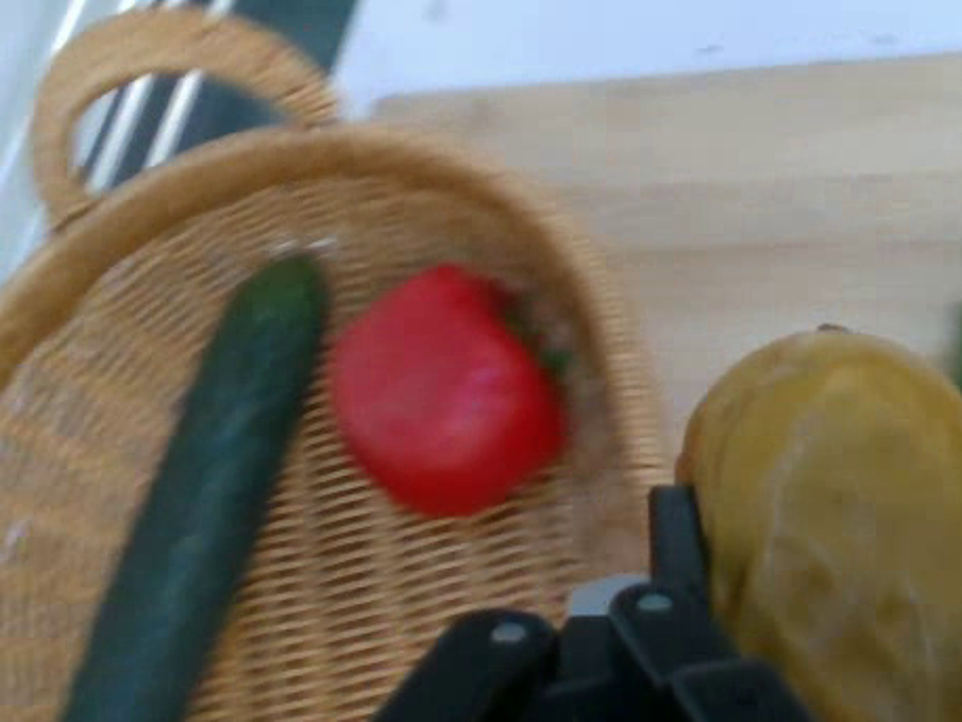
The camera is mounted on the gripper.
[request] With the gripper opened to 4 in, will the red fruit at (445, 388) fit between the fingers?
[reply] yes
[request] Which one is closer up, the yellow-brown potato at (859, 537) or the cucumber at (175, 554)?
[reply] The yellow-brown potato is closer.
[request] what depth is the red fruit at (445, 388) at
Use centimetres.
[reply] Maybe 36.8 cm.
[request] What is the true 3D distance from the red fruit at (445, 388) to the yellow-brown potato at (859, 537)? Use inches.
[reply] Around 8.8 in, point to point.
